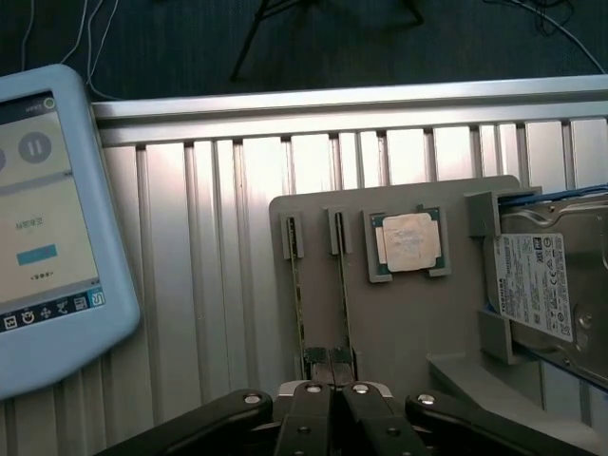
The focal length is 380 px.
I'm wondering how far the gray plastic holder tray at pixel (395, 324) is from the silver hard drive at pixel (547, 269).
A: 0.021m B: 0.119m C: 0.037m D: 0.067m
B

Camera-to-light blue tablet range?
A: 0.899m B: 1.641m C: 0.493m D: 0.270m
D

